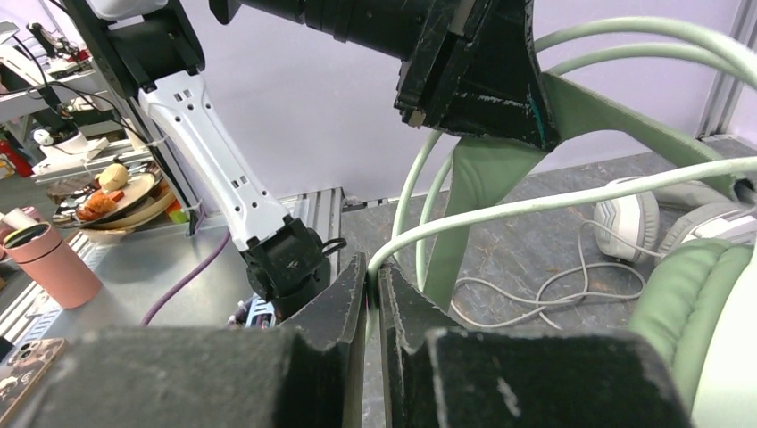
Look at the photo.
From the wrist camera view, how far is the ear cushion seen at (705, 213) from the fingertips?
43.7 centimetres.
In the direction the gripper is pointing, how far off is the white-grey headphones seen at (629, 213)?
19.7 centimetres.
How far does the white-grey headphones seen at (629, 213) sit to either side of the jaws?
Right: 29.2 centimetres.
